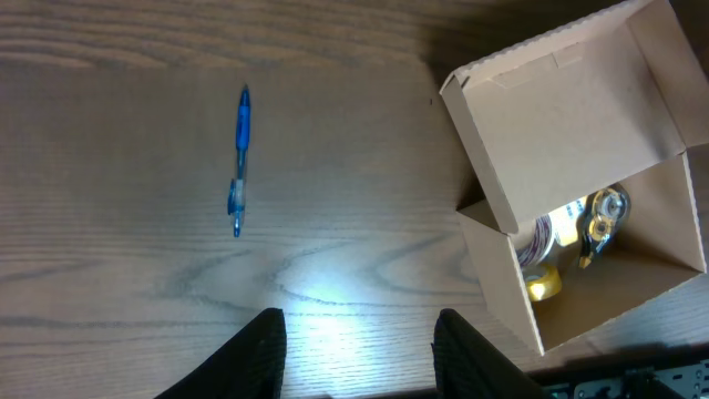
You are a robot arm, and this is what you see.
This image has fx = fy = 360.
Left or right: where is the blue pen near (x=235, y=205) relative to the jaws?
Going by the photo, left.

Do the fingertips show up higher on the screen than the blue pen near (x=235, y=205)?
No.

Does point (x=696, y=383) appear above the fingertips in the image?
No.

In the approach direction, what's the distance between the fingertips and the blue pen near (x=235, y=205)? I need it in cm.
I'd say 24.7 cm.

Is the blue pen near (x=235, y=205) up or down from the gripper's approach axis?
Go down.

